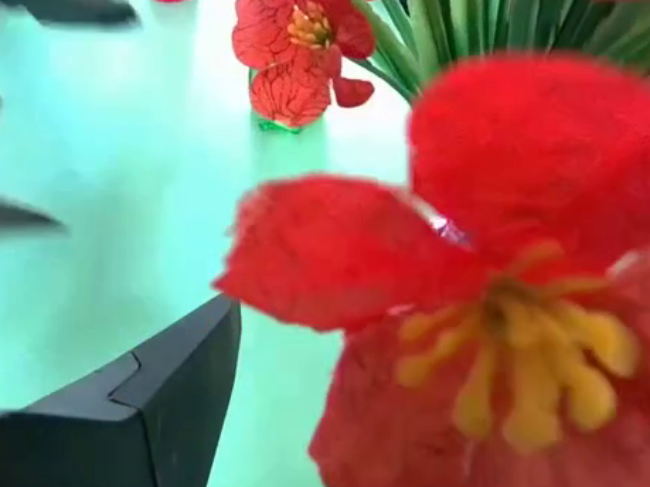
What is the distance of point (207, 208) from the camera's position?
0.346 meters

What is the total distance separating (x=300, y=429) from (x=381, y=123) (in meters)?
0.250

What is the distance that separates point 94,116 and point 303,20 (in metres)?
0.215

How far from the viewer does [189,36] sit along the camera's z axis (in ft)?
1.500

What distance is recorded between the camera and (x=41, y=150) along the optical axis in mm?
380

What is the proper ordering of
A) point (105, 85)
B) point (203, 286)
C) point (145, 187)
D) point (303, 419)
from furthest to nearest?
1. point (105, 85)
2. point (145, 187)
3. point (203, 286)
4. point (303, 419)

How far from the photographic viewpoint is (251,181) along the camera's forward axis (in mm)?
358

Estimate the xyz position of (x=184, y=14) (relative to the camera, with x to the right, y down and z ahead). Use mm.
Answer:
(-147, -241, 476)

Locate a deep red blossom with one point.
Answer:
(534, 271)

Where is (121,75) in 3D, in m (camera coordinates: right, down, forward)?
(-0.193, -0.159, 0.428)

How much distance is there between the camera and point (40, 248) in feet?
1.085

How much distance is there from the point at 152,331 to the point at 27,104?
0.269 meters

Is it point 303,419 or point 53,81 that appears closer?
point 303,419

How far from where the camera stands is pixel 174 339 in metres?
0.079

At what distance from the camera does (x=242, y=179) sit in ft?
1.182

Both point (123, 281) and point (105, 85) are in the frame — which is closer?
point (123, 281)

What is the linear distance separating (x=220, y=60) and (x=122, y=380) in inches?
16.75

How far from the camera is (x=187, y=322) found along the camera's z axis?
8.7cm
